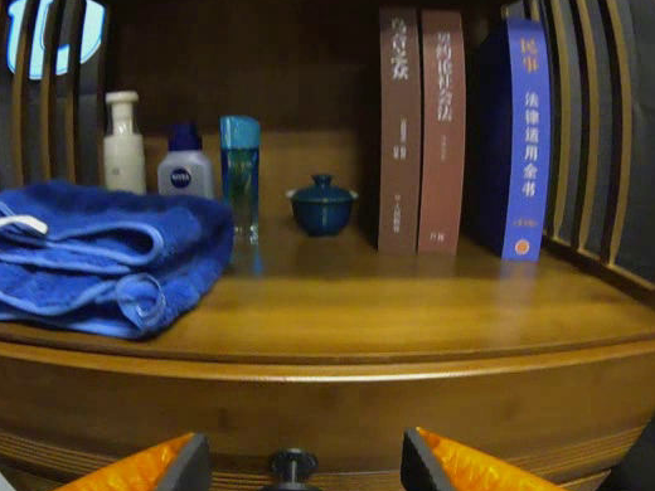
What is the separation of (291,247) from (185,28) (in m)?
0.385

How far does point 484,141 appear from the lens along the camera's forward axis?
40.2 centimetres

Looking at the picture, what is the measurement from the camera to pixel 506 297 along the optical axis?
0.870 ft

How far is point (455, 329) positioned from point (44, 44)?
1.586 feet

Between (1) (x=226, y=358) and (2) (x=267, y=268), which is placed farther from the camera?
(2) (x=267, y=268)

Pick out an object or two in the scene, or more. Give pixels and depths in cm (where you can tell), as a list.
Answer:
- wooden cabinet (299, 407): 18.2 cm
- drawer knob (292, 482)
- folded blue towel (85, 258): 20.5 cm
- small blue-capped bottle (185, 161): 40.6 cm
- tall blue bottle (239, 170): 39.7 cm
- countertop (375, 306): 25.4 cm

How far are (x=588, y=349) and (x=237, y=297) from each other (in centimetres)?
22.4

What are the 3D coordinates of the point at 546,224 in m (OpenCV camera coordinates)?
(0.237, -0.029, 0.403)

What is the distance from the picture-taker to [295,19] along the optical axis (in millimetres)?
469

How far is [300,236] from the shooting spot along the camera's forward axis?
432mm

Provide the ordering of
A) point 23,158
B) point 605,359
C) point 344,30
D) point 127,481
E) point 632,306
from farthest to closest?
point 344,30 > point 23,158 > point 632,306 > point 605,359 > point 127,481

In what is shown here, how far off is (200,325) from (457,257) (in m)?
0.239

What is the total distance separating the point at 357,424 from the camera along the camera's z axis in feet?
0.608

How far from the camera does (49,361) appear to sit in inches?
6.76

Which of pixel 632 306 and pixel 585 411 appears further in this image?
pixel 632 306

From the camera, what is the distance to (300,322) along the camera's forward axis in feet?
0.750

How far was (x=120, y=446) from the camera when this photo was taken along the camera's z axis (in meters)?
0.187

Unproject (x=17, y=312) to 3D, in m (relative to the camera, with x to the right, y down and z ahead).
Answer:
(-0.187, 0.043, 0.195)
